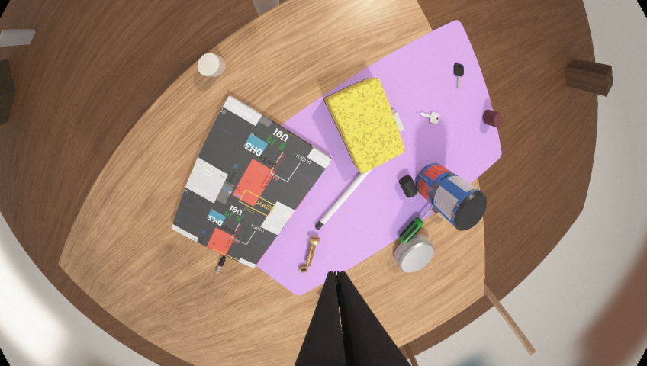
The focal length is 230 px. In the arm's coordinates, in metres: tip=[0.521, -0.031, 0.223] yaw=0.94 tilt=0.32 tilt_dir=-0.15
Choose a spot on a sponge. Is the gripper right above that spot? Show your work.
Sponge: at (365, 123)
Going straight down, the gripper lands at: (305, 161)
Offset right in the image ≈ 0.076 m
Offset up in the image ≈ 0.058 m
Image right, in the arm's axes = (cos(yaw), sin(yaw)) = (cos(0.94), sin(0.94)) = (0.590, 0.808)
Image up, in the arm's axes = (-sin(yaw), cos(yaw)) = (-0.808, 0.590)
Move = offset right × image right + offset up × image up = 0.076 × (0.590, 0.808) + 0.058 × (-0.808, 0.590) = (-0.002, 0.096) m
Target = tip + move = (0.521, -0.031) + (-0.002, 0.096) = (0.519, 0.065) m
Length of the move = √((-0.002)² + 0.096²) = 0.096 m
Lined up (within 0.02 m)? 0.096 ≥ 0.02, so no
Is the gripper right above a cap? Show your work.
Cap: at (210, 65)
Going straight down, the gripper lands at: (305, 161)
Offset right in the image ≈ -0.119 m
Offset up in the image ≈ 0.138 m
Image right, in the arm's axes = (cos(yaw), sin(yaw)) = (cos(0.94), sin(0.94)) = (0.590, 0.808)
Image up, in the arm's axes = (-sin(yaw), cos(yaw)) = (-0.808, 0.590)
Move = offset right × image right + offset up × image up = -0.119 × (0.590, 0.808) + 0.138 × (-0.808, 0.590) = (-0.182, -0.015) m
Target = tip + move = (0.521, -0.031) + (-0.182, -0.015) = (0.339, -0.046) m
Length of the move = √((-0.182)² + (-0.015)²) = 0.183 m
Lined up (within 0.02 m)? 0.183 ≥ 0.02, so no
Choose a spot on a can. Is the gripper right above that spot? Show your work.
Can: at (452, 196)
Going straight down, the gripper lands at: (305, 161)
Offset right in the image ≈ 0.198 m
Offset up in the image ≈ -0.026 m
Image right, in the arm's axes = (cos(yaw), sin(yaw)) = (cos(0.94), sin(0.94)) = (0.590, 0.808)
Image up, in the arm's axes = (-sin(yaw), cos(yaw)) = (-0.808, 0.590)
Move = offset right × image right + offset up × image up = 0.198 × (0.590, 0.808) + (-0.026) × (-0.808, 0.590) = (0.138, 0.145) m
Target = tip + move = (0.521, -0.031) + (0.138, 0.145) = (0.659, 0.114) m
Length of the move = √(0.138² + 0.145²) = 0.200 m
Lined up (within 0.02 m)? 0.200 ≥ 0.02, so no
